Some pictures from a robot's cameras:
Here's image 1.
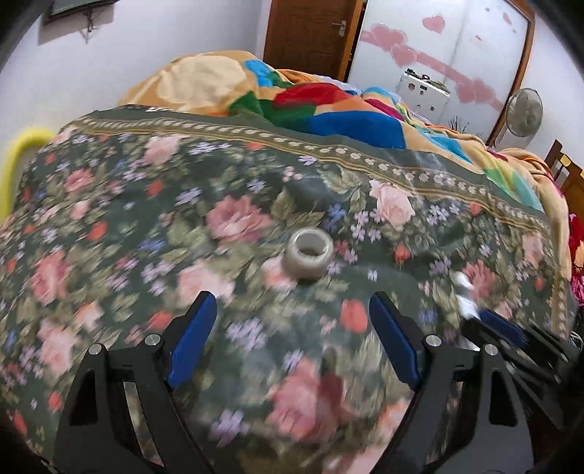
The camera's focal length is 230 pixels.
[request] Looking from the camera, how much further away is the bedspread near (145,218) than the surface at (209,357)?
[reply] My estimate is 2.4 inches.
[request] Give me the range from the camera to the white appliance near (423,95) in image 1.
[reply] It's about 41.4 inches away.
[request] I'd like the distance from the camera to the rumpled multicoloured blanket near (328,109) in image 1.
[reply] That's 11.9 inches.
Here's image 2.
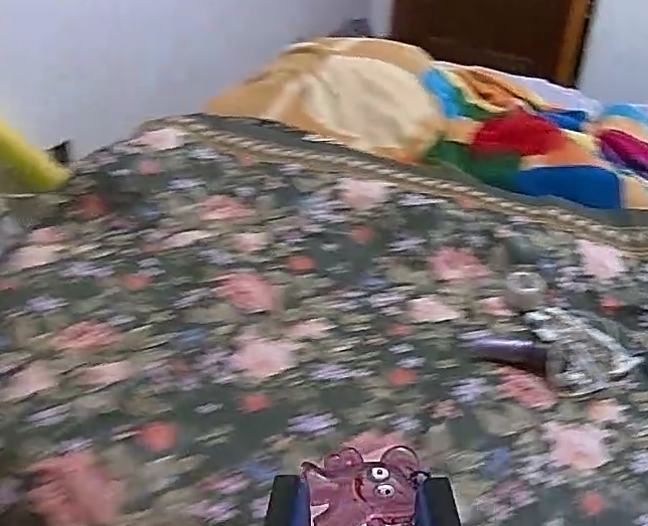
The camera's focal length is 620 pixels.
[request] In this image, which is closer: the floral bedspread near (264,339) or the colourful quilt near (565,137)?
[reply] The floral bedspread is closer to the camera.
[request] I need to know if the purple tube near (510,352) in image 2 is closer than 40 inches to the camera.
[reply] yes
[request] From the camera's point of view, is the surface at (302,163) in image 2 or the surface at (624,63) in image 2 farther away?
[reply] The surface at (624,63) in image 2 is farther.
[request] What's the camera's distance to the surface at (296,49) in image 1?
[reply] That's 68.5 inches.
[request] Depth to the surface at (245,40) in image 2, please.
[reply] That's 77.1 inches.
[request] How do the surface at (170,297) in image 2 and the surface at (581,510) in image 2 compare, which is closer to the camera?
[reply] The surface at (581,510) in image 2 sits closer.
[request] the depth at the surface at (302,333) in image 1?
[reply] I'd estimate 5.9 inches.
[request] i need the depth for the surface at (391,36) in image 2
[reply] The depth is 115.3 inches.
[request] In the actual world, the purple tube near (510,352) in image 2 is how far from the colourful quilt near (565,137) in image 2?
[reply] I get 16.5 inches.
